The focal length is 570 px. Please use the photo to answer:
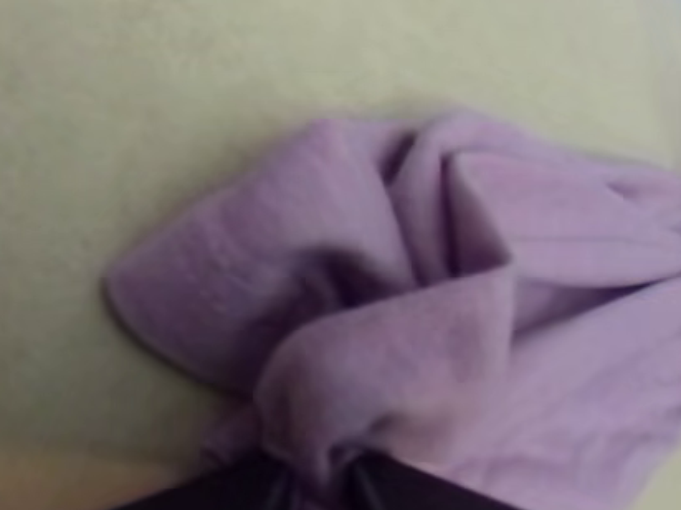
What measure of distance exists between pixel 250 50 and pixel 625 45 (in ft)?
0.888

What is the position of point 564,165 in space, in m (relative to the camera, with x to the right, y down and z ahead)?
(0.076, -0.031, 0.182)

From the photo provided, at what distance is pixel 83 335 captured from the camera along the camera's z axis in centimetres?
9.1

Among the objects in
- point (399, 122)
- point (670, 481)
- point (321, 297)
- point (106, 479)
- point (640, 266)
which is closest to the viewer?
point (106, 479)

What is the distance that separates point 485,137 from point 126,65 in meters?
0.099

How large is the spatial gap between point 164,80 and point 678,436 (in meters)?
0.284

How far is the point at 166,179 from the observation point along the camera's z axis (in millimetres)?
105

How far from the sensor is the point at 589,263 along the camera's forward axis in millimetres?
184

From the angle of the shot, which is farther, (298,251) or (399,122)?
(399,122)

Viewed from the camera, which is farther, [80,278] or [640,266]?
[640,266]

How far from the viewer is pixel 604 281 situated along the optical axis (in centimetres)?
19.3

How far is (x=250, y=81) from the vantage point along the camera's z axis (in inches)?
4.74

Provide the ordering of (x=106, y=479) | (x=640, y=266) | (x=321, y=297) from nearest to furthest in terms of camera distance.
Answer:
(x=106, y=479), (x=321, y=297), (x=640, y=266)

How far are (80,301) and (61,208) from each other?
0.054 ft

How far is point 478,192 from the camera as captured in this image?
13.8 cm

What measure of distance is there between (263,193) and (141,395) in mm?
43

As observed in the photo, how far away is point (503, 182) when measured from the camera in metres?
0.152

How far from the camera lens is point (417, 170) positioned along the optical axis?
133 millimetres

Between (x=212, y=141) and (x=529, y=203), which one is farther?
(x=529, y=203)

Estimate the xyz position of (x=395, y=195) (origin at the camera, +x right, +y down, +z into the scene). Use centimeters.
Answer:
(1.3, -1.4, 13.0)

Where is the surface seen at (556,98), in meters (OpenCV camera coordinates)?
(0.088, -0.065, 0.216)

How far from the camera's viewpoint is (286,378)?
3.75 inches

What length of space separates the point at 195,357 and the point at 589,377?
0.481 feet
